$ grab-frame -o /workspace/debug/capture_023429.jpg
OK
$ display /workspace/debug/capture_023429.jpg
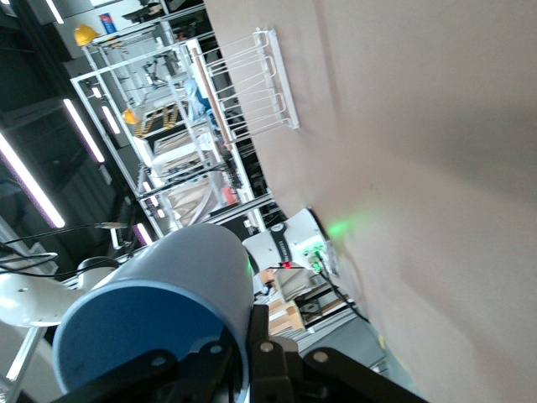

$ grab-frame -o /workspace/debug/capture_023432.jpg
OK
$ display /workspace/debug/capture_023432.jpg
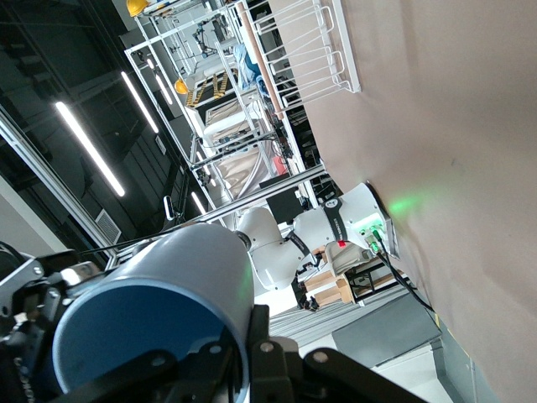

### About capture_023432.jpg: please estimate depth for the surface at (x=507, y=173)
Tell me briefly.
36.0cm from the camera.

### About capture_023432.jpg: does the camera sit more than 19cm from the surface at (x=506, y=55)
Yes

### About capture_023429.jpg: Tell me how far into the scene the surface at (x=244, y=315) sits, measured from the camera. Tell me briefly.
The depth is 13.8cm.

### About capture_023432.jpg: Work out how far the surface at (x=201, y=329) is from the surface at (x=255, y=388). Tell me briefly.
12.0cm

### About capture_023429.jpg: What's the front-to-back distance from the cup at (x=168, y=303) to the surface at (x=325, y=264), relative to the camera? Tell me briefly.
81.9cm.

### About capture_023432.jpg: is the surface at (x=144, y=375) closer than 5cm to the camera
No

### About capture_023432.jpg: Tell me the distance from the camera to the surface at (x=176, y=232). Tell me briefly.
Estimated at 17.4cm.

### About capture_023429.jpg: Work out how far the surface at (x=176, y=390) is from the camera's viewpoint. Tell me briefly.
The depth is 8.8cm.

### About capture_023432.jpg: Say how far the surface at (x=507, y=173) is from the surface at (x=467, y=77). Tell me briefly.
Around 11.8cm, point to point.

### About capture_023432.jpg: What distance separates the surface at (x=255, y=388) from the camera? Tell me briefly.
8.8cm or so.

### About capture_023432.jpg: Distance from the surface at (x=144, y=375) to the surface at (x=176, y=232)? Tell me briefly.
About 8.3cm apart.

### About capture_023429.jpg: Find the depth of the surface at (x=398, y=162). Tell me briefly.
It's roughly 45.7cm from the lens.

